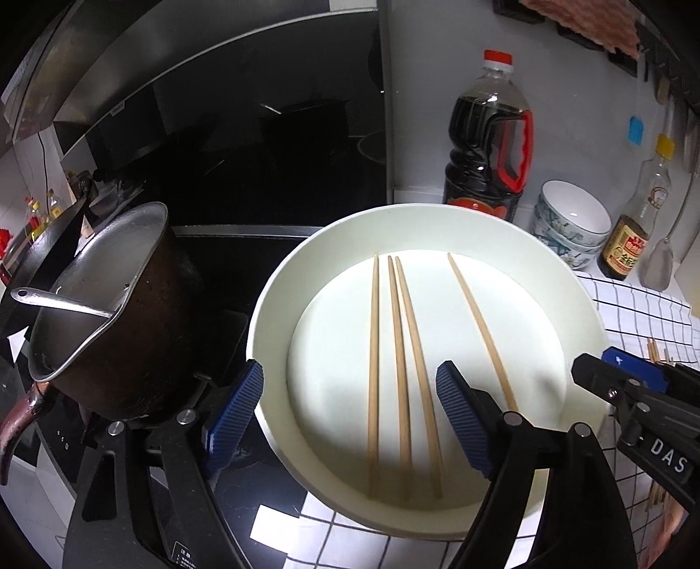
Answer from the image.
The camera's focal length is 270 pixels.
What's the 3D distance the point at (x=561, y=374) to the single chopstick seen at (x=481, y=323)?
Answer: 9.9 centimeters
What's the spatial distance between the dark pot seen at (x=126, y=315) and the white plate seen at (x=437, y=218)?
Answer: 28.9 centimeters
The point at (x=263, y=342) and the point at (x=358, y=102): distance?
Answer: 25.4 centimeters
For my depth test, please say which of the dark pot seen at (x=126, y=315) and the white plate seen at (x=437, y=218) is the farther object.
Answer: The white plate
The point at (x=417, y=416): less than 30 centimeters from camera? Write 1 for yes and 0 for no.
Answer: 1
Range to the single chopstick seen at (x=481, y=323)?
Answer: 23.0 centimeters
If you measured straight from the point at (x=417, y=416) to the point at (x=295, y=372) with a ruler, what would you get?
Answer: 10.5 centimeters
